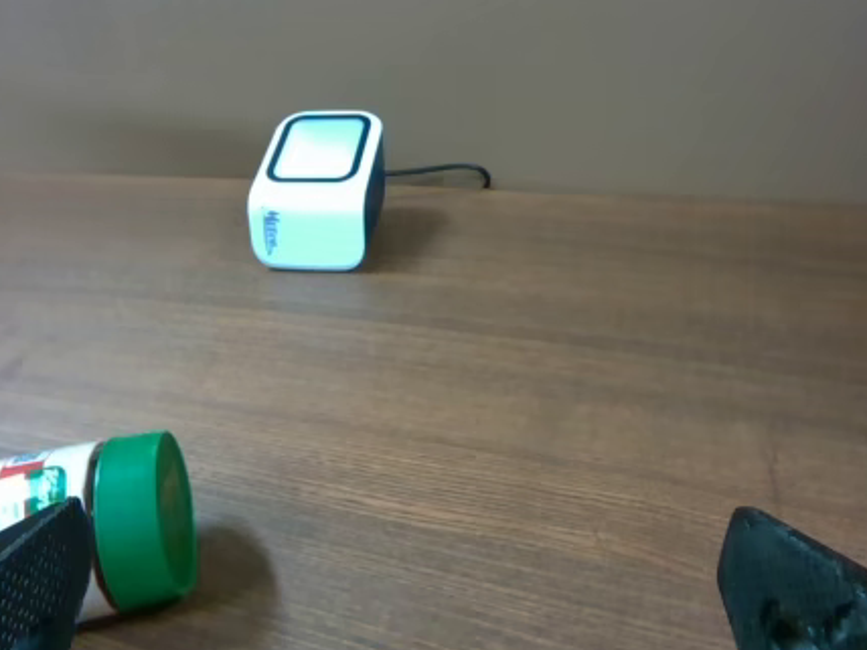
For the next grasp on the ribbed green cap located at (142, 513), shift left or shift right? Left
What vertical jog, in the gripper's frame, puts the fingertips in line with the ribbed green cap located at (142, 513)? 98 millimetres down
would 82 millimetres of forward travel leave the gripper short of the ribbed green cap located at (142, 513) Yes
